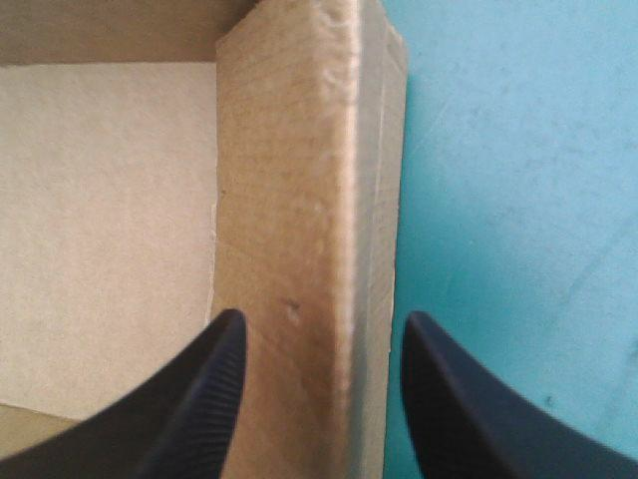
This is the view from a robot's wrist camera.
Question: Which way is the teal-green cover seen at 516,248 from the fingertips, left or right, and how far? Use m. No need to be exact. Tell me briefly.
Answer: Just about 0.08 m to the right.

Question: Quick one: depth of the teal-green cover seen at 516,248? Use m. No need to be exact. Tell me briefly.
Answer: 0.20 m.

